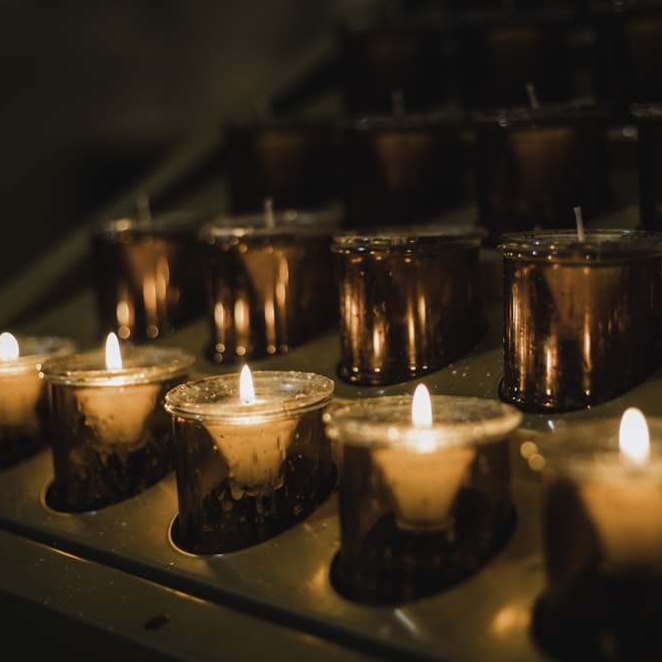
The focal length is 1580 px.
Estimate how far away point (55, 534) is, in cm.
59.1
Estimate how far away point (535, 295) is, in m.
0.53
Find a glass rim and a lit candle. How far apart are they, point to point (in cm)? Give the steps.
Glass rim: pixel (401, 427), depth ~ 49.0 cm
Lit candle: pixel (419, 490), depth ~ 48.5 cm
Gap in the image plane ~ 2.0 cm
Depth gap = 49.0 - 48.5 = 0.5 cm
Straight-line distance = sqrt(gap in the image plane**2 + depth gap**2) = sqrt(2.0**2 + 0.5**2) = 2.1 cm
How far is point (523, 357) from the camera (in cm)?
54.4
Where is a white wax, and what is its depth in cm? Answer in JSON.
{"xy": [636, 518], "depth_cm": 43.5}
